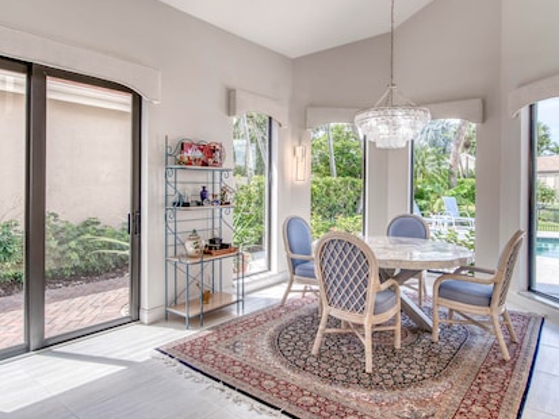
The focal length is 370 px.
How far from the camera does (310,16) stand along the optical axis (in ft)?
14.3

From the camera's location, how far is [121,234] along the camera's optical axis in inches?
138

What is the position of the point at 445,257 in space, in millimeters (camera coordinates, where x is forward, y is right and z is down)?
(3141, 1342, 377)

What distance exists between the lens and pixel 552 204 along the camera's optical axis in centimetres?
412

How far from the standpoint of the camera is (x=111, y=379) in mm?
2629

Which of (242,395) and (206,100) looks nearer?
(242,395)

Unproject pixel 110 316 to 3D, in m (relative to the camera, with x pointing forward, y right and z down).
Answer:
(3.52, -1.60, 1.00)

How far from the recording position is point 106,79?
122 inches

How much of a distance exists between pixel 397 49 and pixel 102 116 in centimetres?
394

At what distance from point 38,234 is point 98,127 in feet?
3.45

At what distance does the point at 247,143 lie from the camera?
486 cm

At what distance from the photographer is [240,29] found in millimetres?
4278

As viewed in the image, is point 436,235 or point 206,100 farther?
point 436,235

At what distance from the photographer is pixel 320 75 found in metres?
5.31

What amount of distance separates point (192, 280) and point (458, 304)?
8.35 ft

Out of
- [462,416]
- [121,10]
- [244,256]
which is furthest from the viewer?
[244,256]

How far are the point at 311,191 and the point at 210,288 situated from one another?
7.19 ft

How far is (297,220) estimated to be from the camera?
430 centimetres

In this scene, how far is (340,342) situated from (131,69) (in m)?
3.03

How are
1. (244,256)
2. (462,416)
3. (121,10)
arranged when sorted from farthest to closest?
(244,256), (121,10), (462,416)

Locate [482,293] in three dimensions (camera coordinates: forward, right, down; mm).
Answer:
(3129, 1611, 661)

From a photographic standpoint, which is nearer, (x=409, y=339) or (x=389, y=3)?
(x=409, y=339)

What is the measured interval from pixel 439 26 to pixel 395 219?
2.55 m
